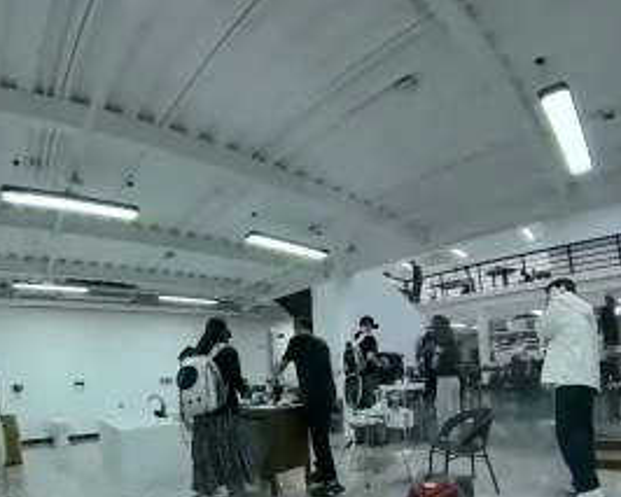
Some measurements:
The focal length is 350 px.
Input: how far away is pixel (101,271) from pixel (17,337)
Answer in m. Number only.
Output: 1.96
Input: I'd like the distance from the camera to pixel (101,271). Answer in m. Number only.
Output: 5.07
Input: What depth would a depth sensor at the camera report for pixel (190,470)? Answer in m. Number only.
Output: 3.19
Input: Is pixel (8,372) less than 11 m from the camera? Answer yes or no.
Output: yes
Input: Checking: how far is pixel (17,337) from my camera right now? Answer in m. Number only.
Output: 4.80
